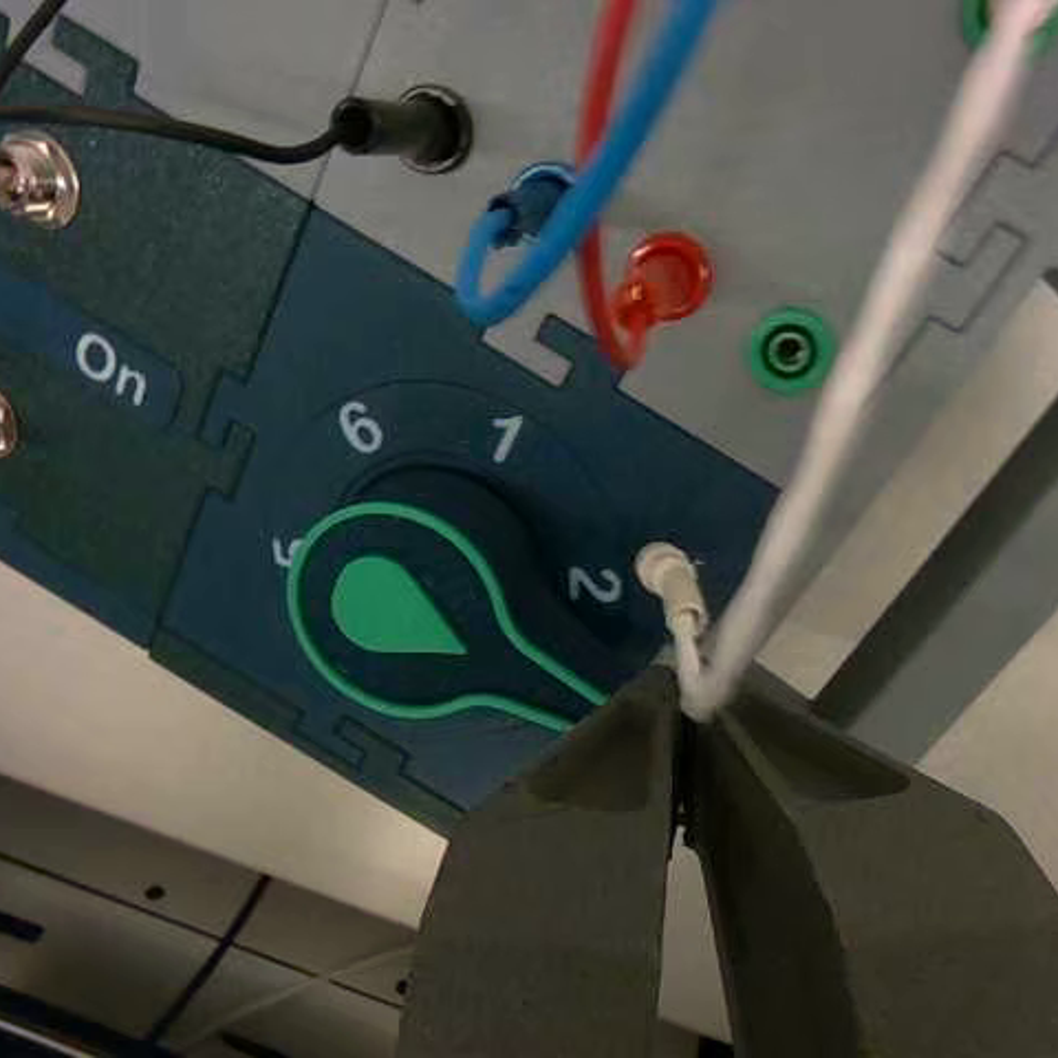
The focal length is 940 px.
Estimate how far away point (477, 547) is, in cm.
15.7
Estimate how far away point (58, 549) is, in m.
0.202
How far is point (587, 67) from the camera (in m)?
0.145
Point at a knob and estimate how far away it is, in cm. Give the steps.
Position in the image: (393, 618)
Edge pixels: (355, 498), (495, 710)
Span in the image = sqrt((495 - 355)**2 + (710 - 498)**2) = 254 px
Actual span ~ 4.4 cm
Distance from the camera = focal length * actual span / span in the image = 940 * 4.4 / 254 = 16.3 cm
